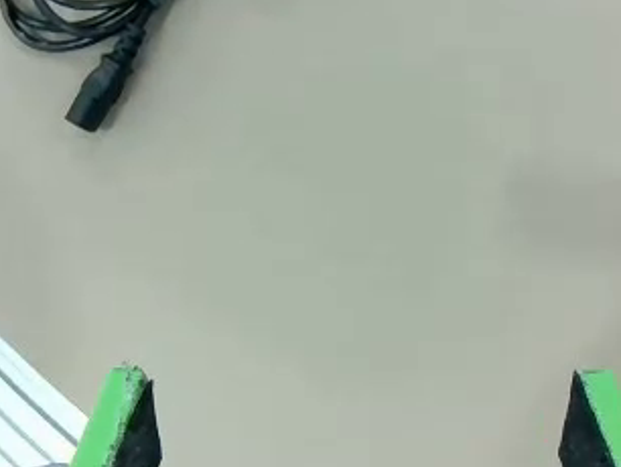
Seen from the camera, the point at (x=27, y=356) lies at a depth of 41.2 cm.
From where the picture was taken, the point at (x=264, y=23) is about 38.4 cm away.
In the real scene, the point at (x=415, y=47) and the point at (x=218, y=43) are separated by 10.6 cm, point to point.
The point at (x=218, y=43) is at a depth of 38.8 cm.
